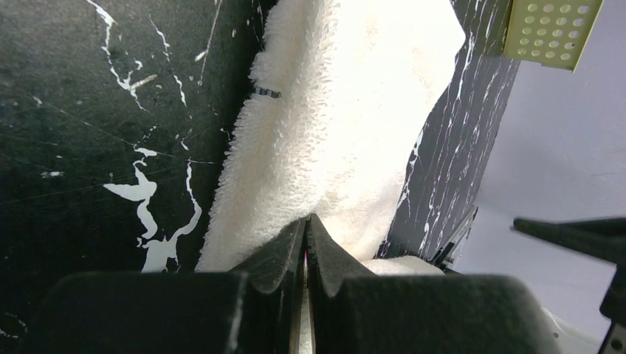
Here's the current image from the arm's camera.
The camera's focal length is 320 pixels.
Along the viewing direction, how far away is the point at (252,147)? ~0.110m.
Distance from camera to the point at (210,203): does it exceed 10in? No.
